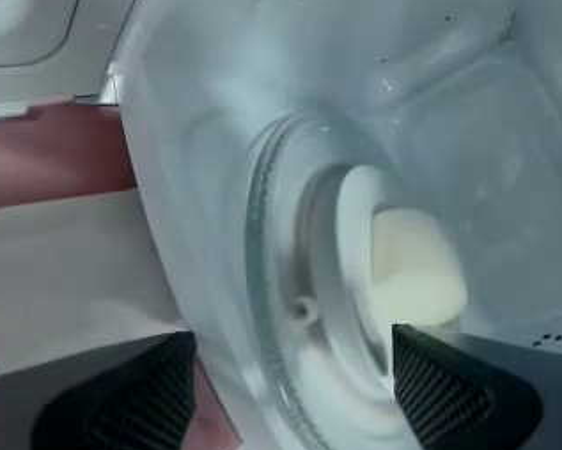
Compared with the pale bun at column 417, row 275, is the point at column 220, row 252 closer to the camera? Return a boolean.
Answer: True
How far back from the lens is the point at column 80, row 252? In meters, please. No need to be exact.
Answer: About 0.10 meters
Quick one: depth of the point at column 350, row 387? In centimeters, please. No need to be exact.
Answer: About 11 centimeters
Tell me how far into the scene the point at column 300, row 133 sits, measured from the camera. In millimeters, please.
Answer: About 144 millimeters
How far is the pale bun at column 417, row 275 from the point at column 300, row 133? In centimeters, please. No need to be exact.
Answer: About 10 centimeters
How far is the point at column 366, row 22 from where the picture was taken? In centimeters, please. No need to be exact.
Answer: About 13 centimeters
